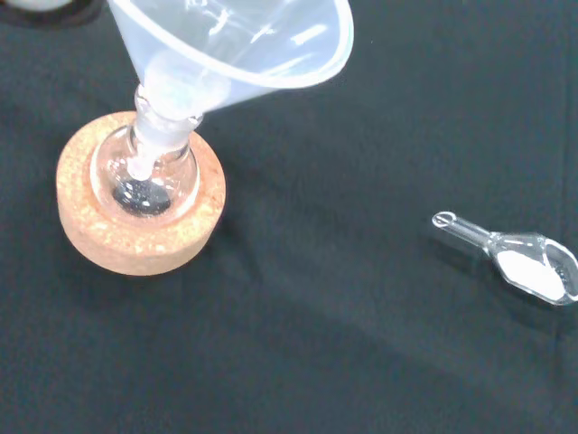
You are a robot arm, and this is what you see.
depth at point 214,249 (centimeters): 29.8
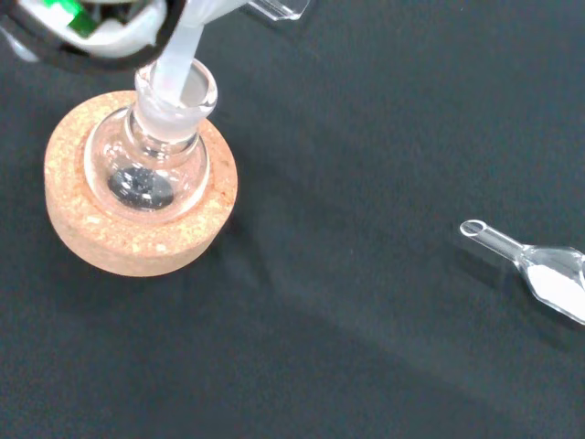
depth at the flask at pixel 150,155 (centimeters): 21.1
